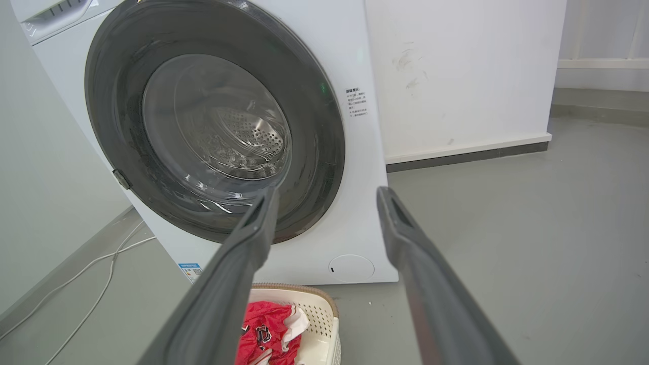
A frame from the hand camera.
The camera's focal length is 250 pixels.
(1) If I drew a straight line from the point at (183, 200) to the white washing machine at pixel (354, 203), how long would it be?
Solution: approx 0.38 m
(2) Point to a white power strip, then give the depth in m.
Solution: No white power strip in view, so I can't say.
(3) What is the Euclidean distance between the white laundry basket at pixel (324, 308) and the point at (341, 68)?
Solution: approx 0.47 m
